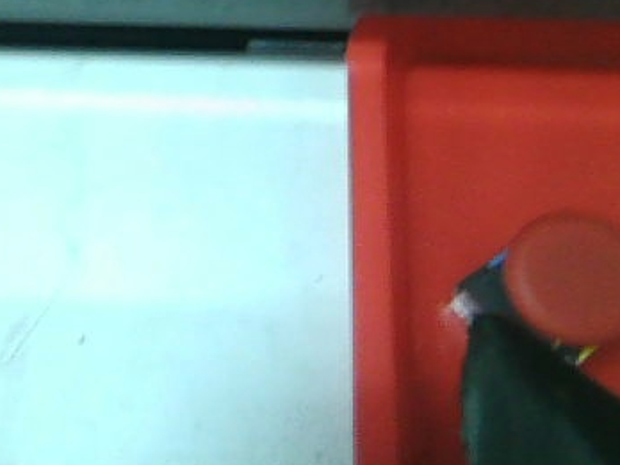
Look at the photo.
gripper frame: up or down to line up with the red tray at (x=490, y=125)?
down
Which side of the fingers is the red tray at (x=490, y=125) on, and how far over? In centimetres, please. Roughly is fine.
right: 10 centimetres
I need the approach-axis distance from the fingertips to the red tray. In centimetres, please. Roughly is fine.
22 centimetres
